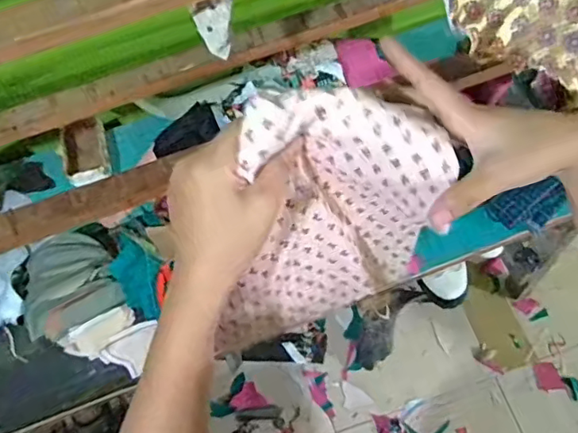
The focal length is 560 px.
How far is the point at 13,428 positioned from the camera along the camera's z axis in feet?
2.58

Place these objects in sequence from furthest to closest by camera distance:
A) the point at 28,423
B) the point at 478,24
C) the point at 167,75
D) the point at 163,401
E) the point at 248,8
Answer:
1. the point at 248,8
2. the point at 28,423
3. the point at 167,75
4. the point at 478,24
5. the point at 163,401

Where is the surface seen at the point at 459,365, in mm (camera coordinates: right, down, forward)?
(396, 345, 1286)

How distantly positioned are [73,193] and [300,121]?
397mm

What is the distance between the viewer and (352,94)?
1.119 ft

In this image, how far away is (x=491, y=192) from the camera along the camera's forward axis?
0.35 m

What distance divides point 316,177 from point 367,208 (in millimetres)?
56

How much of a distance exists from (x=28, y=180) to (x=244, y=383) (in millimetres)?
671

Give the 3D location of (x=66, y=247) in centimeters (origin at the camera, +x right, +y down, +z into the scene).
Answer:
(-32.2, 4.4, 83.7)

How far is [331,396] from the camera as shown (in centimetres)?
129.2

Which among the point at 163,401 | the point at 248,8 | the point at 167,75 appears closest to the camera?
the point at 163,401

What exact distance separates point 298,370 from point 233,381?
15.3cm

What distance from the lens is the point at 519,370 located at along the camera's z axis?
1269 mm

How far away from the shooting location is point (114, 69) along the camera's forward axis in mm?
708

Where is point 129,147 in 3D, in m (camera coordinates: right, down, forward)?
(-0.269, -0.117, 0.970)

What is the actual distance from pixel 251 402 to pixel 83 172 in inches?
27.10

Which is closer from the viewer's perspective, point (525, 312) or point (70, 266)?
point (70, 266)

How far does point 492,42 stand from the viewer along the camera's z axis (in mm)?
438

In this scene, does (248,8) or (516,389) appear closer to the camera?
(248,8)

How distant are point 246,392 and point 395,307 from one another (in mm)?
400

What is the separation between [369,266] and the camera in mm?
473

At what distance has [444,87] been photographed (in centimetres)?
36.1

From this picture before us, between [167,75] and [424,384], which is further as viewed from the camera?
[424,384]
